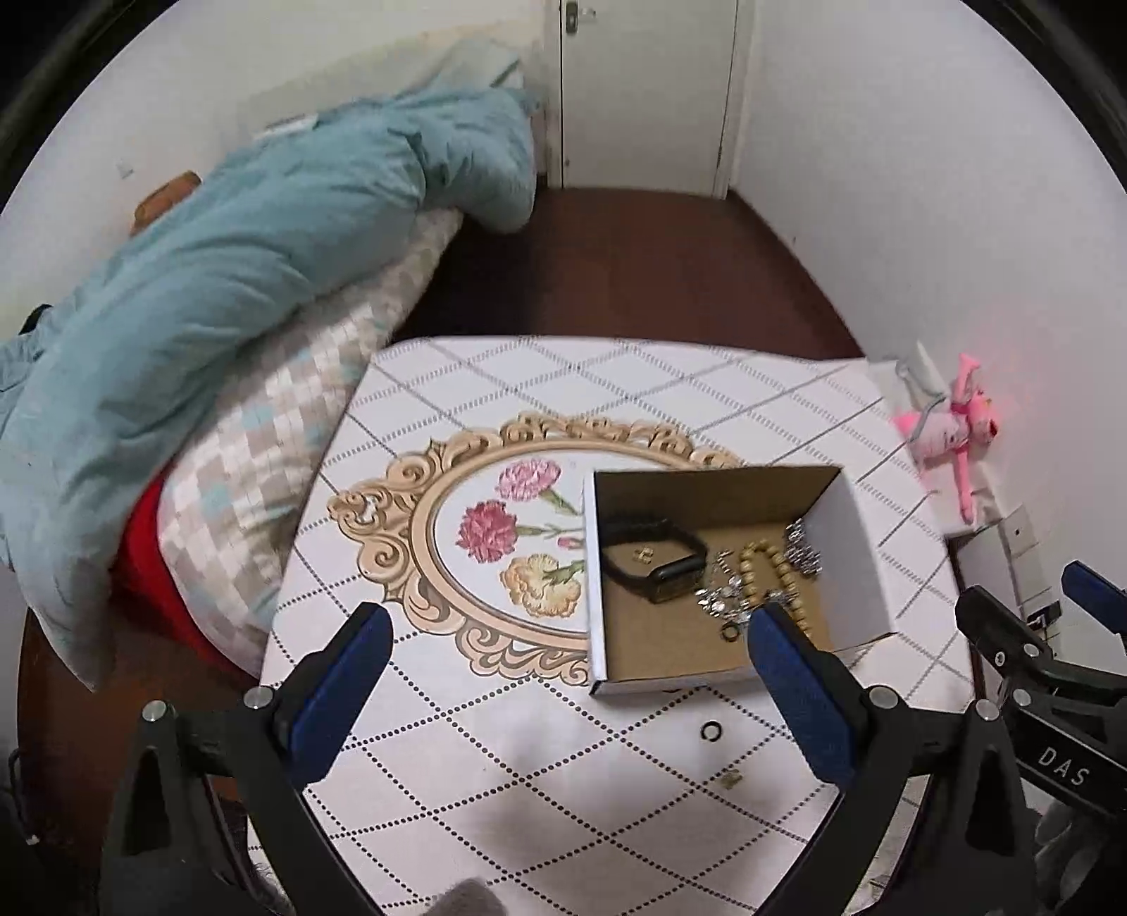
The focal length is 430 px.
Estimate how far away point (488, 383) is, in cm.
38.5
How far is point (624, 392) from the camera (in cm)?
37.7
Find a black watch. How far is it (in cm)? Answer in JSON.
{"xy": [678, 577], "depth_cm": 24.9}
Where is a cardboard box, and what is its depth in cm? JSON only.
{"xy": [643, 647], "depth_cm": 25.5}
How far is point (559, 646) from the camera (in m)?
0.257
